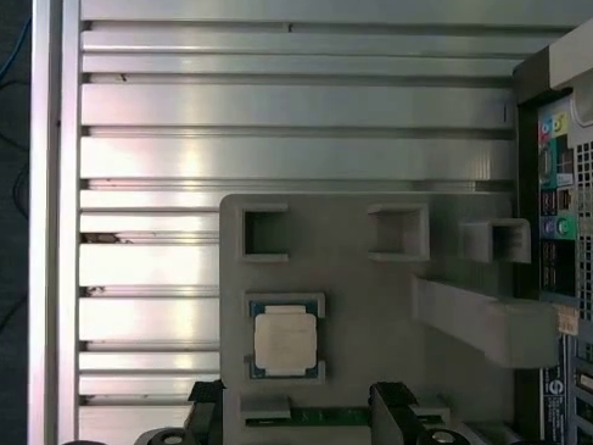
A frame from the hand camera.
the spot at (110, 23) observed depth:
35 cm
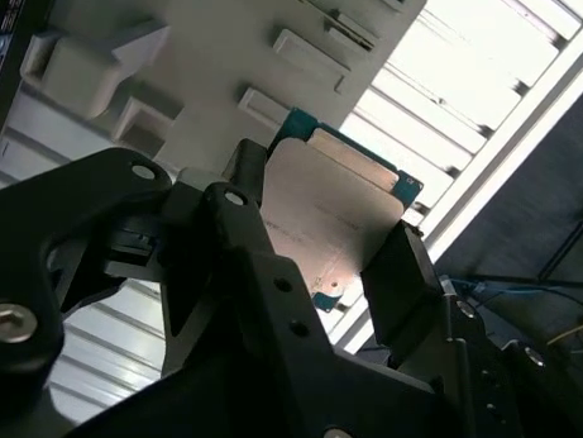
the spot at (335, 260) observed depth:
15 cm
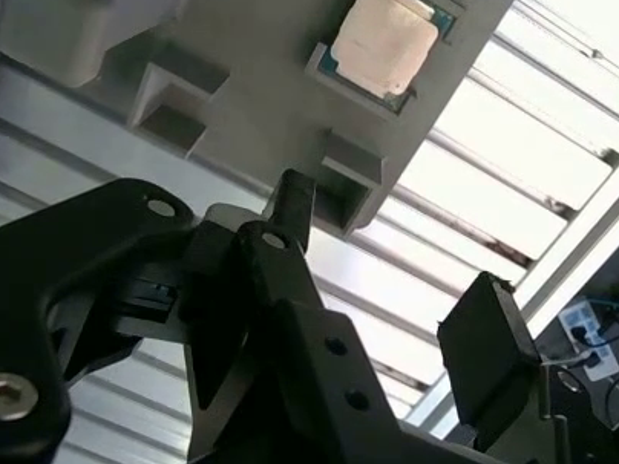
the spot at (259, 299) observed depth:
10 cm
